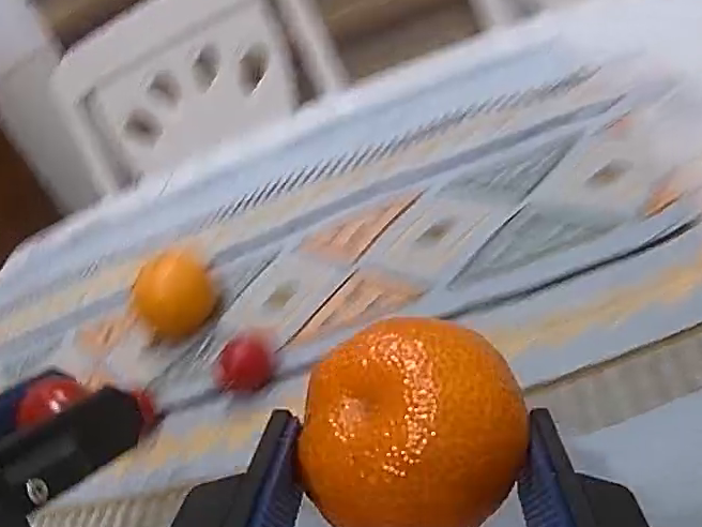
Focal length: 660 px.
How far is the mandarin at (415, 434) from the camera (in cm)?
11.6
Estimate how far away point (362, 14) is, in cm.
182.8
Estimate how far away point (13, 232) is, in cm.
170.5
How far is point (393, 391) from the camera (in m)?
0.110
